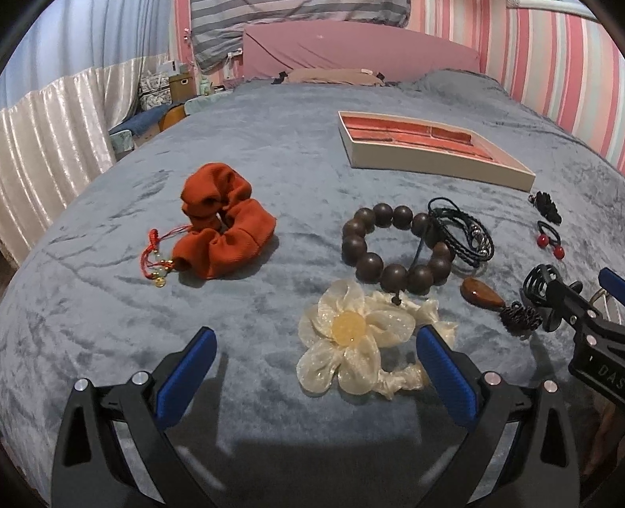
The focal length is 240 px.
### Give me the depth of the point at (373, 444). Answer in a sentence.
The camera is separated from the point at (373, 444) by 9.1 centimetres.

### Looking at this photo, is the point at (390, 94) or the point at (274, 438) farther from where the picture was taken? Answer in a sentence.
Comparing how far the point at (390, 94) and the point at (274, 438) are from the camera, the farther is the point at (390, 94).

### What's the distance to the point at (262, 142) from the camera position? Answer in a sentence.
The point at (262, 142) appears at a camera distance of 38.9 centimetres.

### Between the point at (392, 142) and the point at (390, 94), what's the distance? Answer in a sentence.
The vector from the point at (392, 142) to the point at (390, 94) has a length of 84.2 centimetres.

### How far apart, point to point, are the point at (262, 142) and the point at (308, 429)? Answer in a sentence.
The segment joining the point at (262, 142) and the point at (308, 429) has a length of 41.3 centimetres.

### what depth is the point at (392, 142) at
Answer in a sentence.
The depth of the point at (392, 142) is 39.3 centimetres.

### Depth reading at the point at (308, 429)? Answer in a sentence.
From the lens, the point at (308, 429) is about 9.8 centimetres away.

### the depth at the point at (344, 151)? Answer in a sentence.
The depth of the point at (344, 151) is 34.7 centimetres.

